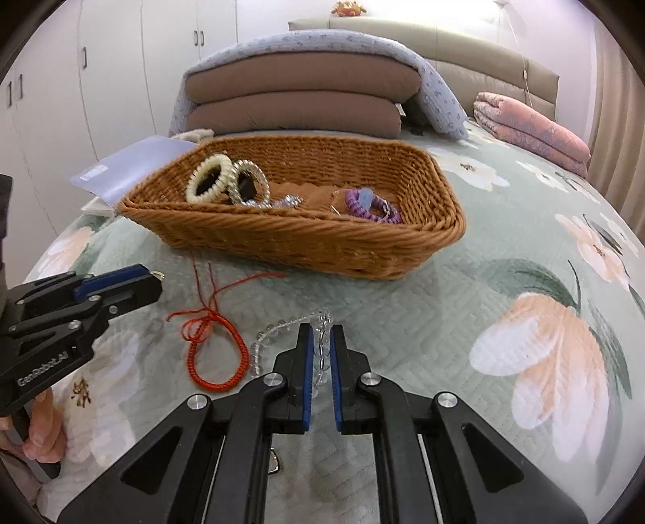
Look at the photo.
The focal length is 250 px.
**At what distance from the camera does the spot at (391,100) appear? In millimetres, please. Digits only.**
501

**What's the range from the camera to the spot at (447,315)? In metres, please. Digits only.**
0.160

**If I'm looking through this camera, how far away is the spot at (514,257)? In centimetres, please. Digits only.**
20.4

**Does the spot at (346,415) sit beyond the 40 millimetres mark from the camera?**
Yes.

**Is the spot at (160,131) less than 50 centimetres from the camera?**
No.

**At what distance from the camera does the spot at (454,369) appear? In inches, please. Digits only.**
5.1

